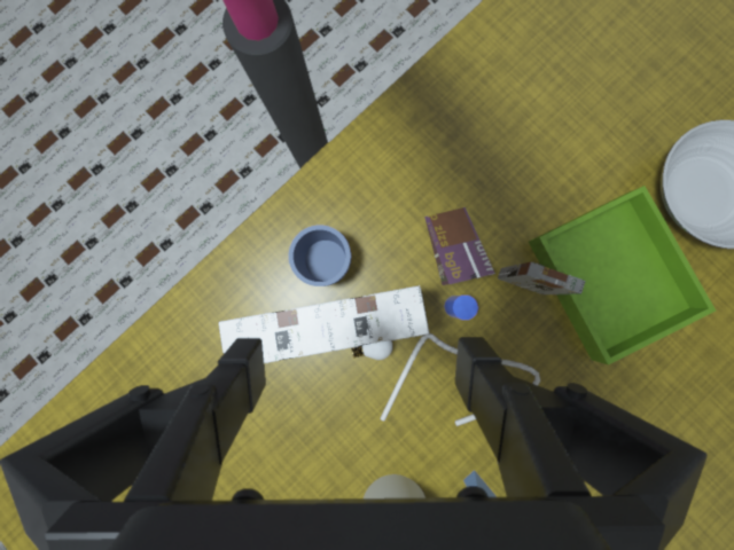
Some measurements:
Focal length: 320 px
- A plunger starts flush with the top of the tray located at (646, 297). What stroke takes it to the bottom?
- 2.2 cm.
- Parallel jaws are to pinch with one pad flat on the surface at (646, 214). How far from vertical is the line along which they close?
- 89°.
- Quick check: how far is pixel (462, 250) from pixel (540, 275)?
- 8.8 cm.
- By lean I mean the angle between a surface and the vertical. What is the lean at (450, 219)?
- 68°.
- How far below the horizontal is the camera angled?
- 86°.
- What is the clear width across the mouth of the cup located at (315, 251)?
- 5.8 cm.
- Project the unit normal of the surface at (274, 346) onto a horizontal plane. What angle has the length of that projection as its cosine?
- 90°.
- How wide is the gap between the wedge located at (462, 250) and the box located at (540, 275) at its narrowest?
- 1.7 cm.
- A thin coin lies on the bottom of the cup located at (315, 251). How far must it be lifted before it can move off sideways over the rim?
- 4.6 cm.
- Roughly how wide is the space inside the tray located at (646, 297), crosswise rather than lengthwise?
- 12.6 cm.
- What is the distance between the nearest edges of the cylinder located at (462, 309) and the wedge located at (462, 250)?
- 1.5 cm.
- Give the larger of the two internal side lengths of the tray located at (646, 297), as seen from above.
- 15.0 cm.
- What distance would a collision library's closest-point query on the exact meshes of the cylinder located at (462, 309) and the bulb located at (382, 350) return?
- 7.6 cm.
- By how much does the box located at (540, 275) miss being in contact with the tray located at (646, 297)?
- 0.5 cm.
